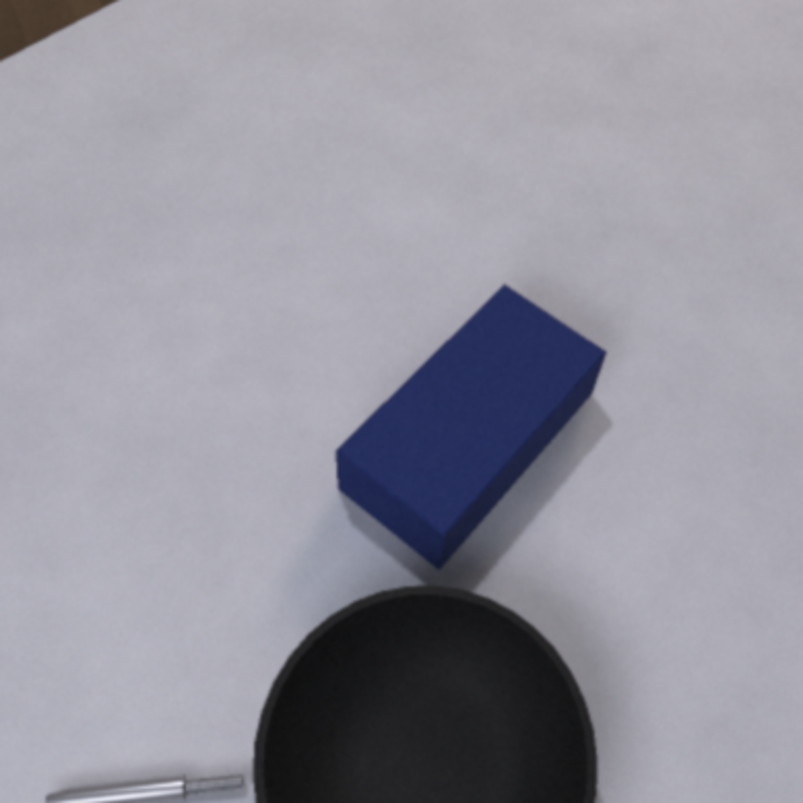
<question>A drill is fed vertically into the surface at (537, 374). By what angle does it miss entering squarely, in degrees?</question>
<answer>0</answer>
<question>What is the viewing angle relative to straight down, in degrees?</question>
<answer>31</answer>
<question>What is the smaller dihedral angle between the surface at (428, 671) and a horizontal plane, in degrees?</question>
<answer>32</answer>
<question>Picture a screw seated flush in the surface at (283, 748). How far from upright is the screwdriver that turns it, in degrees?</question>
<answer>60</answer>
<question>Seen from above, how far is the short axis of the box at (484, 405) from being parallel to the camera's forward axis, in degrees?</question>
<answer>50</answer>
